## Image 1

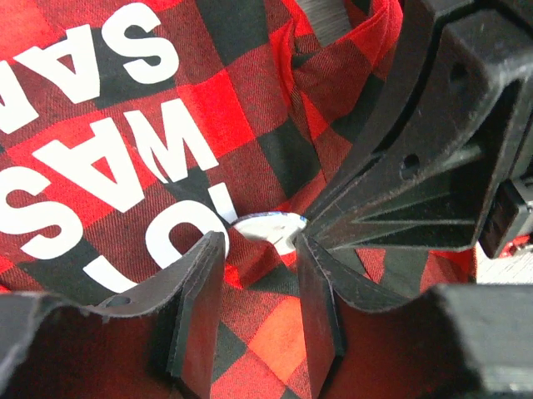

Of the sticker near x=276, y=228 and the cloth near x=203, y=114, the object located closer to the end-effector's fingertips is the sticker.
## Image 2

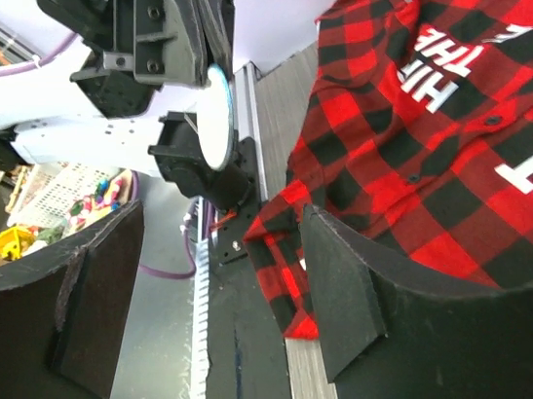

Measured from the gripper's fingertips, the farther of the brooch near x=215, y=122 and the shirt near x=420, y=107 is the shirt.
